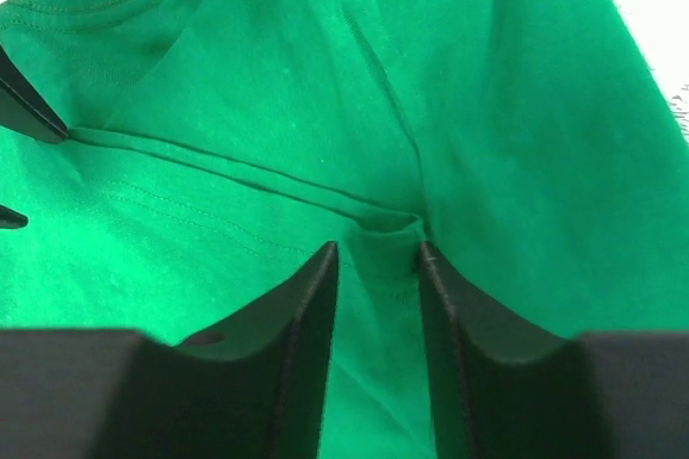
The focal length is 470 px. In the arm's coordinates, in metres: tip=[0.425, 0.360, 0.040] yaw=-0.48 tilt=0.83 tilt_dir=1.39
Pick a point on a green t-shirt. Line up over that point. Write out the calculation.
Green t-shirt: at (500, 80)
Where the gripper would land: (385, 246)
Gap right in the image ≈ 0.036 m
Gap up in the image ≈ 0.052 m
Image right, in the arm's axes = (cos(yaw), sin(yaw)) = (cos(-0.48), sin(-0.48)) = (0.887, -0.462)
Image up, in the arm's axes = (-sin(yaw), cos(yaw)) = (0.462, 0.887)
Move = gap right × image right + gap up × image up = 0.036 × (0.887, -0.462) + 0.052 × (0.462, 0.887) = (0.056, 0.029) m
Goal = tip + move = (0.425, 0.360) + (0.056, 0.029) = (0.481, 0.389) m
Distance to move = √(0.056² + 0.029²) = 0.063 m
Lined up to begin with (within 0.02 m)? 0.063 ≥ 0.02, so no
